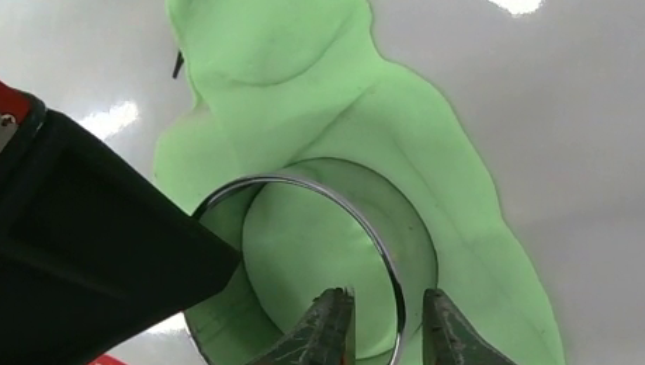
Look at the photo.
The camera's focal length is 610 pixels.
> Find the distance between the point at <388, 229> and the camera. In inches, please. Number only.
6.6
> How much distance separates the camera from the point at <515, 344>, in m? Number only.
0.172
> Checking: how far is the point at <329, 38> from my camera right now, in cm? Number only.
17.5
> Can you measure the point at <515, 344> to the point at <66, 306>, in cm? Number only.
11.9
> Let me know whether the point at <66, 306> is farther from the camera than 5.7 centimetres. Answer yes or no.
yes
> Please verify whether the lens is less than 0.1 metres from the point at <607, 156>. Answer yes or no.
no
